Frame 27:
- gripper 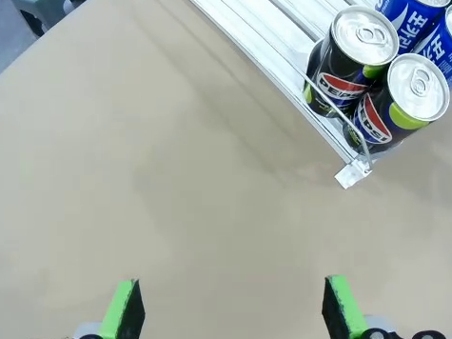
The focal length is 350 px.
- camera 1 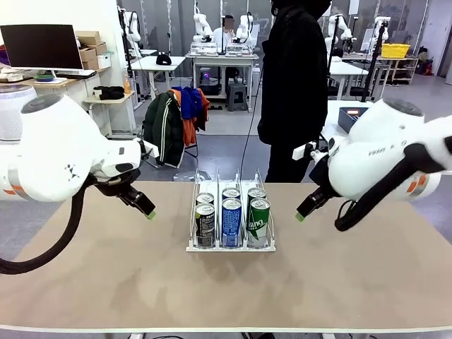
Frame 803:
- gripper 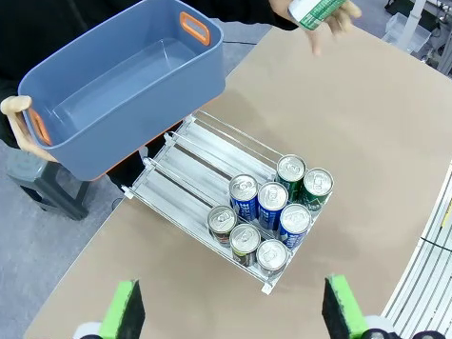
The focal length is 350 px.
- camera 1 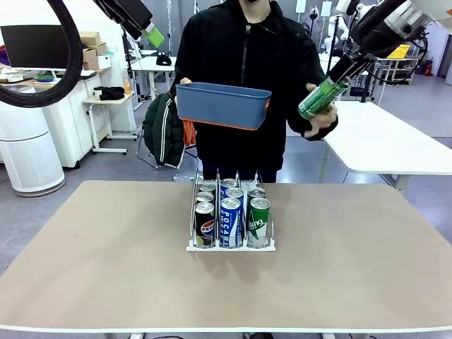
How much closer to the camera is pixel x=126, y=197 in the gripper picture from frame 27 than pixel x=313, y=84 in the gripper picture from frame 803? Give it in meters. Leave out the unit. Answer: 0.493
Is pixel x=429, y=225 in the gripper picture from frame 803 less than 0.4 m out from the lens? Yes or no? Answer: No
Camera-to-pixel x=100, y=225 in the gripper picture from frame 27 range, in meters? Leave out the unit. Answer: 0.328
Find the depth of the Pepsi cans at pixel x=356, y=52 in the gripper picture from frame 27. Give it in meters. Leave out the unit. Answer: 0.219
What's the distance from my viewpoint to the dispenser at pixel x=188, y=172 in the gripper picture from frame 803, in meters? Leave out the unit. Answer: 0.753
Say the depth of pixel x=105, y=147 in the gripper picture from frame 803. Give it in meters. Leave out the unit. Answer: 0.423
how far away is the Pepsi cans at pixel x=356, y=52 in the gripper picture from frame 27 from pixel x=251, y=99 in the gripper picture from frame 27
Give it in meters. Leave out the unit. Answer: 0.142
